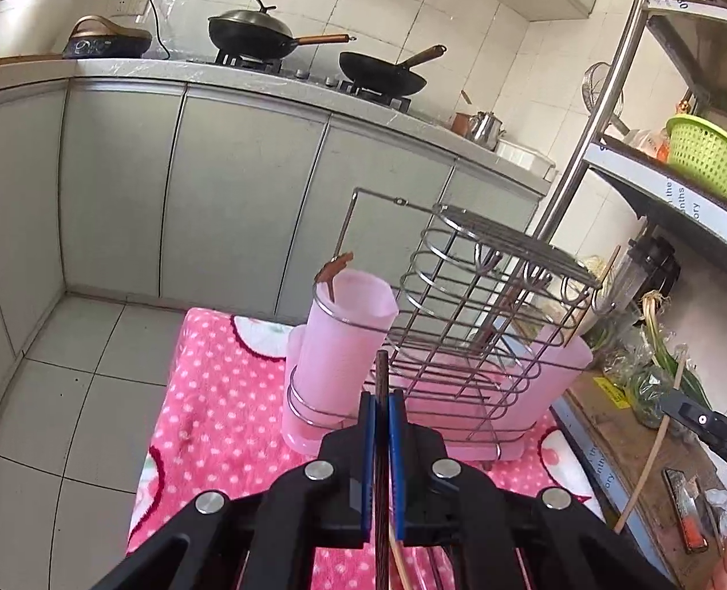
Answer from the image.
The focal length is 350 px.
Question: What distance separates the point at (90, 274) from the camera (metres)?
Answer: 0.900 metres

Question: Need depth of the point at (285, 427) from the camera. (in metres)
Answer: 0.291 metres

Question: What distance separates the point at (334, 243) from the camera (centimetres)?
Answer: 105.6 centimetres

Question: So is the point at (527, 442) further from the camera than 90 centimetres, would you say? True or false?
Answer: False

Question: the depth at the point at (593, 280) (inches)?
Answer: 9.3 inches

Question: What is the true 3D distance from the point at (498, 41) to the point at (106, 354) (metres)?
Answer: 1.964 metres

